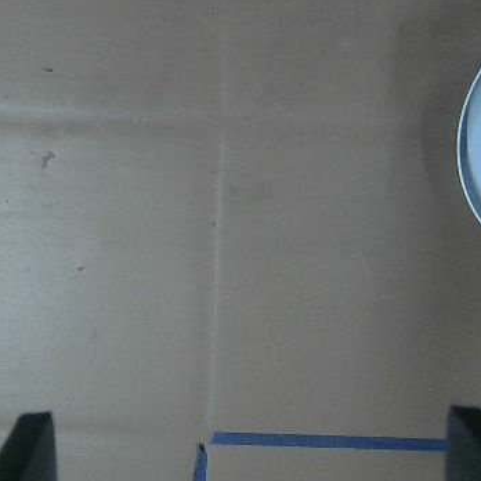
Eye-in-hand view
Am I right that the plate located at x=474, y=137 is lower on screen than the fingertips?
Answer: no
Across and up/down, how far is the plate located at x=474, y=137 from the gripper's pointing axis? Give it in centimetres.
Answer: 17.2 right; 6.8 up
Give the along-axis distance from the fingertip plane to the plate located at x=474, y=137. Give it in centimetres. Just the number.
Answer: 28.5
